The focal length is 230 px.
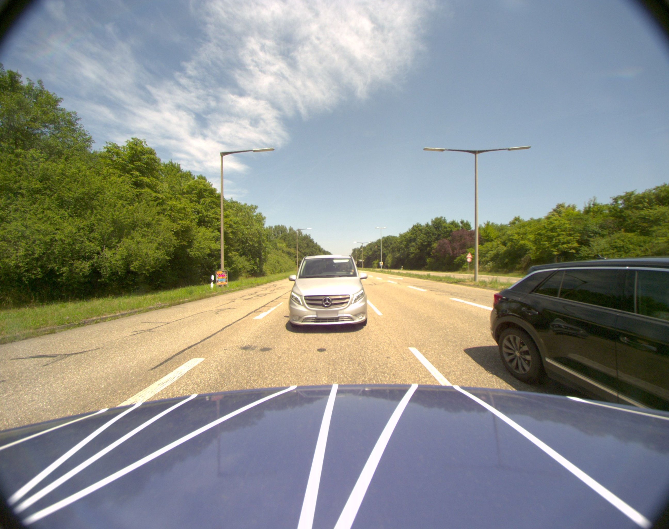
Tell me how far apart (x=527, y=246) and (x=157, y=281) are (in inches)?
1534

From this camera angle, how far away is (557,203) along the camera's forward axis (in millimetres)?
39675

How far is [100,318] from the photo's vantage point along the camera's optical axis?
7163mm

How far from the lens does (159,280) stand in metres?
16.6

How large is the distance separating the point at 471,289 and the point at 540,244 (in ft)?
64.4

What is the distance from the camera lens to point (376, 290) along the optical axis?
15.0 m

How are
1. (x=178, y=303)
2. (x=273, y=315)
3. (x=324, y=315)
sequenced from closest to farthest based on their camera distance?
(x=324, y=315), (x=273, y=315), (x=178, y=303)

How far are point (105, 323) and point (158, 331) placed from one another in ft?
6.96

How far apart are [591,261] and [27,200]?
39.2 m

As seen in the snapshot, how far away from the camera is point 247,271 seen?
102ft

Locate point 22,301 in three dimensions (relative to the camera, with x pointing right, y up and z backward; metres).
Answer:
(-13.31, -1.46, -9.98)

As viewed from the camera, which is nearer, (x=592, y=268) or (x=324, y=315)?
(x=324, y=315)

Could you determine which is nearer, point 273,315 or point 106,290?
point 273,315

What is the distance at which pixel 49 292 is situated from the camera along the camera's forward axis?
10811 millimetres

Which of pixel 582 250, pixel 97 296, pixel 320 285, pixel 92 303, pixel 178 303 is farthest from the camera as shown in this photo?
pixel 582 250

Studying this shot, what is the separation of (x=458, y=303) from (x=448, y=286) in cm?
748

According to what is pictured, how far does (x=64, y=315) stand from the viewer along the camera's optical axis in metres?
7.59

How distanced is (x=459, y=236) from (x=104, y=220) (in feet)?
160

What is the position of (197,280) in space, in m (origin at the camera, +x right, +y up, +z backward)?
(-12.20, -1.20, -20.79)

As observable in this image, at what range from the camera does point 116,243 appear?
1097cm

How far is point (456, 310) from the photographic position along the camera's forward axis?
319 inches

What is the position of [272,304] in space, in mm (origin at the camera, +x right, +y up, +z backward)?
(-2757, -1622, -10212)

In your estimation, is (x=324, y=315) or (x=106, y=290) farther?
(x=106, y=290)
